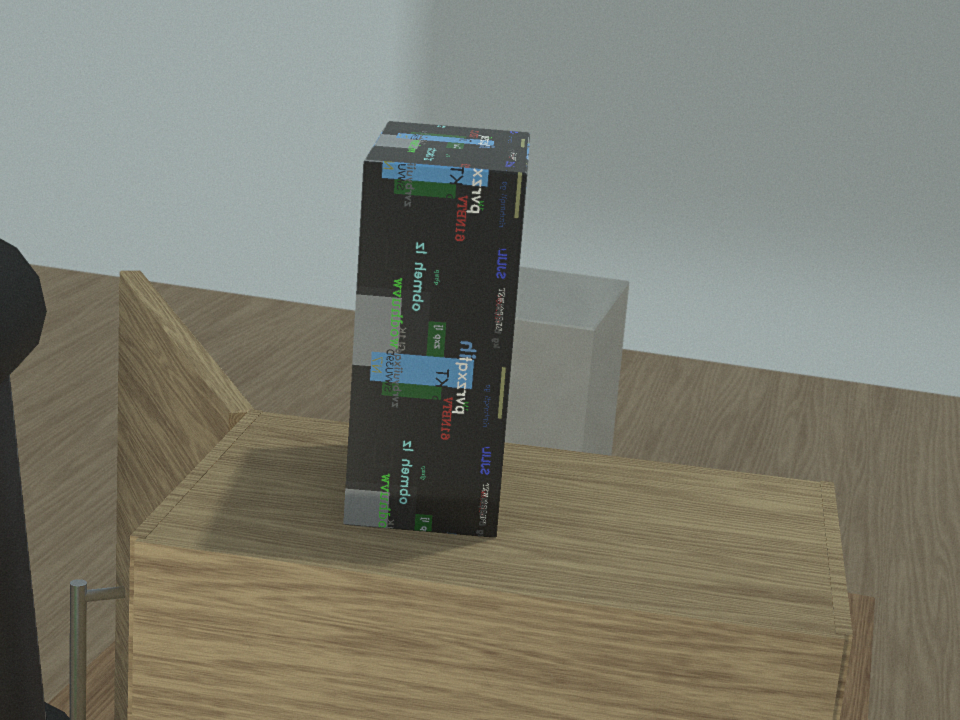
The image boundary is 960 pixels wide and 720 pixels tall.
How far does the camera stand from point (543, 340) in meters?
3.509

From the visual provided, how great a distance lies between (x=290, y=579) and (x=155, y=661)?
71 mm

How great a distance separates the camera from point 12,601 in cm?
110.9

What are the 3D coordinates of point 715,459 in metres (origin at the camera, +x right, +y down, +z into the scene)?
(0.603, 0.255, 4.227)

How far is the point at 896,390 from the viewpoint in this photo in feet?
16.158

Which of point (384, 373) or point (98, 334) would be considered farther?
point (98, 334)

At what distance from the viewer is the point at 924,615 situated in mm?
3415

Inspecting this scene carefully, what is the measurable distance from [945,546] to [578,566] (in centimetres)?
330.0

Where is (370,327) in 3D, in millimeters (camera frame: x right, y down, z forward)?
(-44, -13, 662)

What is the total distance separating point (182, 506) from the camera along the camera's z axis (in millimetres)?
695

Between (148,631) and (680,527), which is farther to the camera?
(680,527)

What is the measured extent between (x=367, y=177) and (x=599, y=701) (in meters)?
0.224

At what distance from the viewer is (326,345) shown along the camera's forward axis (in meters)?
4.926

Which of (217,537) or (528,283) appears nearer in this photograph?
(217,537)

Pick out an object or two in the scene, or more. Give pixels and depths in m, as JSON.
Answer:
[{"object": "box", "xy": [434, 327], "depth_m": 0.661}]

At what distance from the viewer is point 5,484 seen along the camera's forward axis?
3.571 ft

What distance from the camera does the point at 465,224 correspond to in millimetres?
649

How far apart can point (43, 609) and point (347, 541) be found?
2.619 metres
